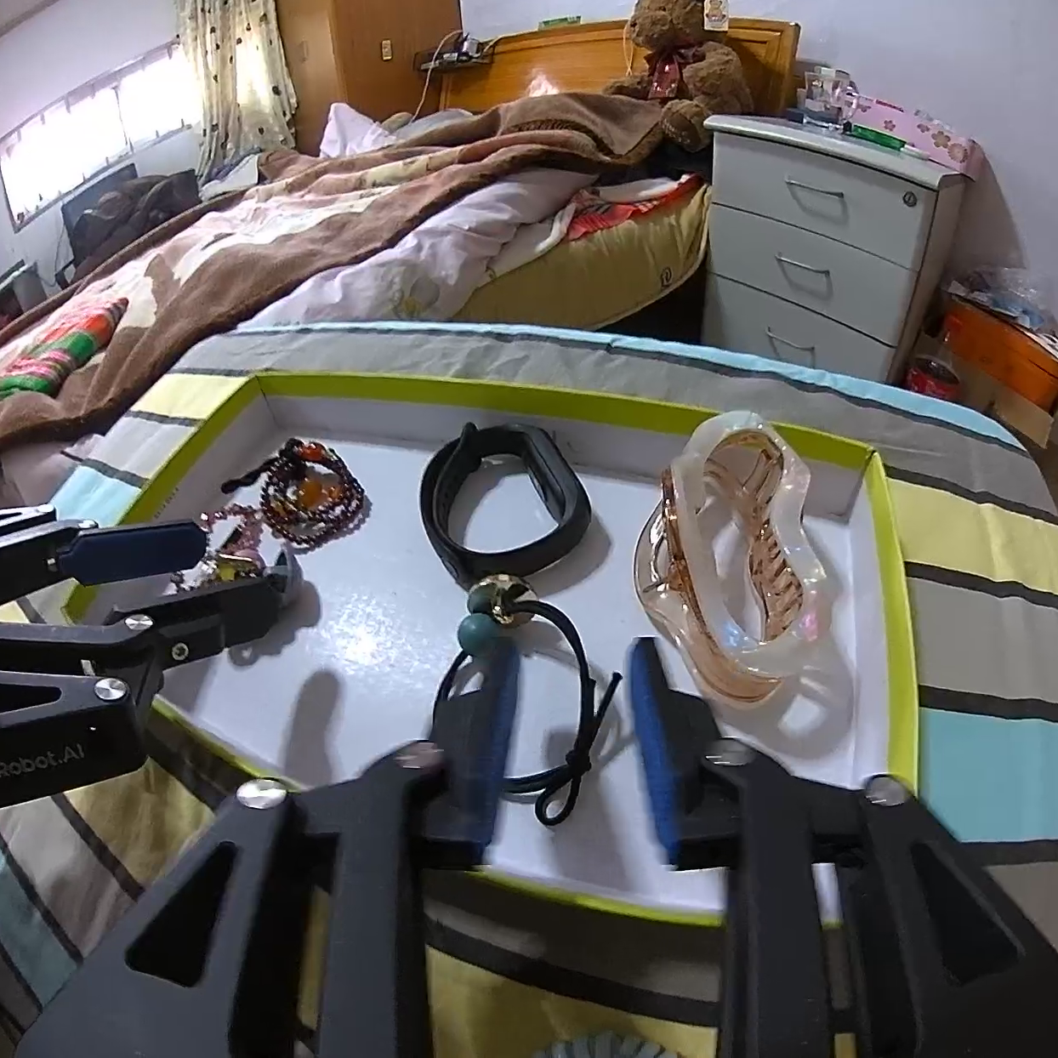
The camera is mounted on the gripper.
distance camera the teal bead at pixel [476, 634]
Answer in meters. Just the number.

0.145

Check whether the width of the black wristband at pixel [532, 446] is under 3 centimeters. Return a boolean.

False

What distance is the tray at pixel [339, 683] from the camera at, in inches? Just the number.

5.8

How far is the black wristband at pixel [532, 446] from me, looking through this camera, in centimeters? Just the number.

18.7

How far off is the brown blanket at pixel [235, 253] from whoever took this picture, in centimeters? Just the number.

59.0

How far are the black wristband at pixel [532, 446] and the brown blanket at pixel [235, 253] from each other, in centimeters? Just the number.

73.6

